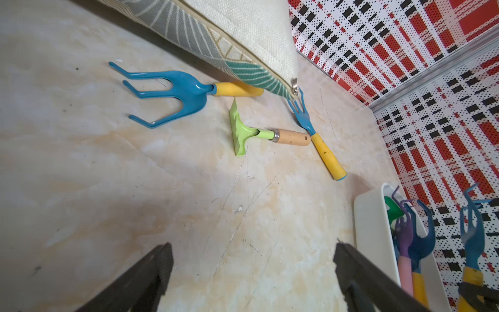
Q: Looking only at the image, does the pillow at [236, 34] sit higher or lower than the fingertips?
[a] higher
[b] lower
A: [a]
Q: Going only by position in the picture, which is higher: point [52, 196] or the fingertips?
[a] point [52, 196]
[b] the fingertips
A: [a]
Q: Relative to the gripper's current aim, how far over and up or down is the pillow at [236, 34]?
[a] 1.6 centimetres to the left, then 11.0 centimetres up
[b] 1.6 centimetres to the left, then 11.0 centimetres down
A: [a]
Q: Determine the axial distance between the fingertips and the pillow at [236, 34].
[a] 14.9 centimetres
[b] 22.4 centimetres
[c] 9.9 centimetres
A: [a]
